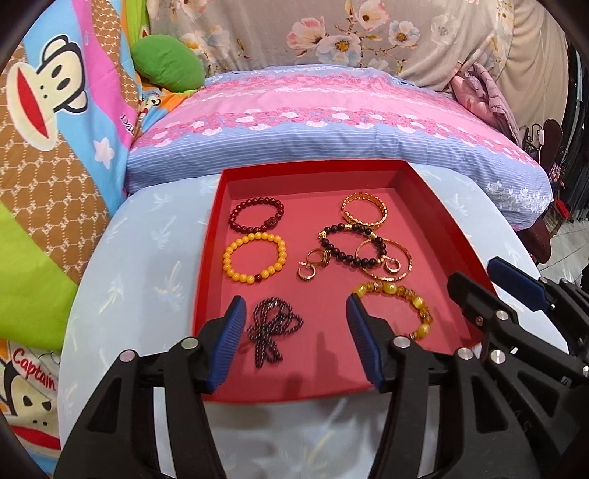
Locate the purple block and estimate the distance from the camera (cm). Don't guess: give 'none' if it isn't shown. none
